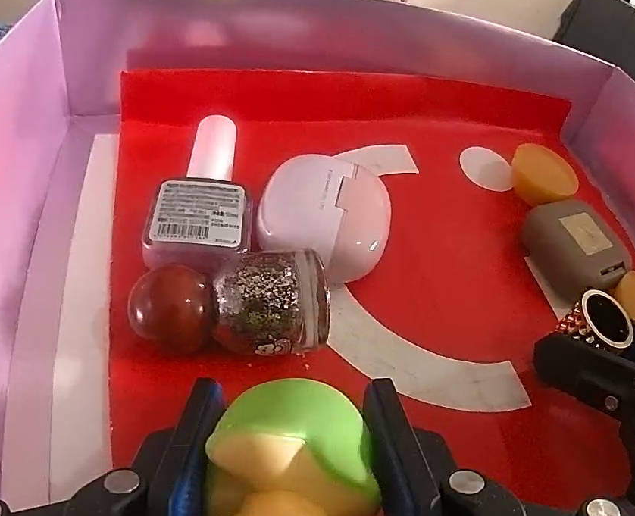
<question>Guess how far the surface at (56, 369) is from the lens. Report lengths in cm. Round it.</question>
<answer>12 cm</answer>
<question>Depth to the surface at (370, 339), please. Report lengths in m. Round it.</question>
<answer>0.15 m</answer>
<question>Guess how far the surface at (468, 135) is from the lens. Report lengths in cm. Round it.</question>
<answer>24 cm</answer>
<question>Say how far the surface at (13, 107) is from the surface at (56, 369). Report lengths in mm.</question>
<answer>91 mm</answer>
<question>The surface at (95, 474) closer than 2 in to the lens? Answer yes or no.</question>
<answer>No</answer>
